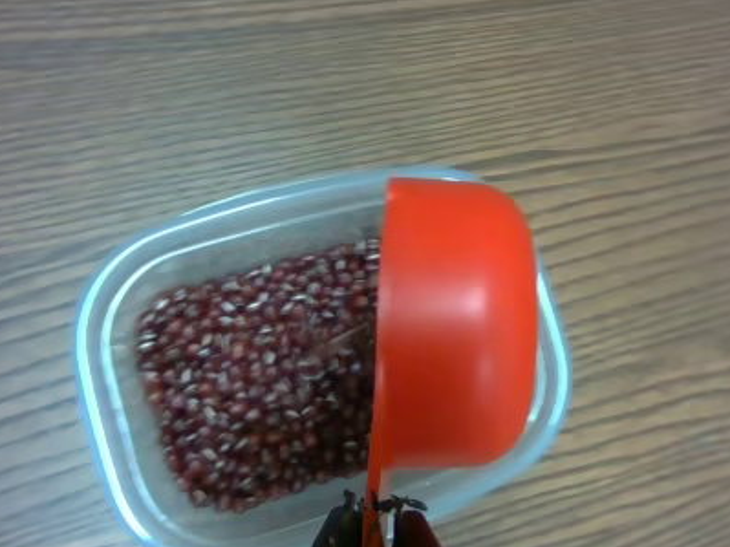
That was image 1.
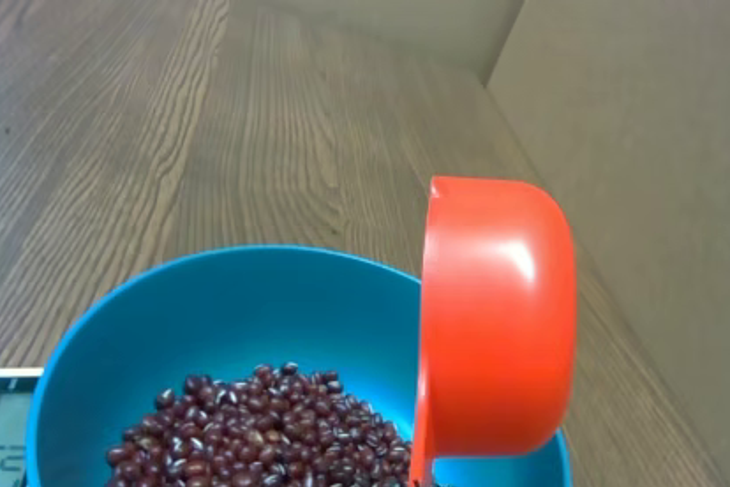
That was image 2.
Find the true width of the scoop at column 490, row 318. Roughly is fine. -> 0.03 m
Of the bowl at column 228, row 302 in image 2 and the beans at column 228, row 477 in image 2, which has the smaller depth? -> the beans
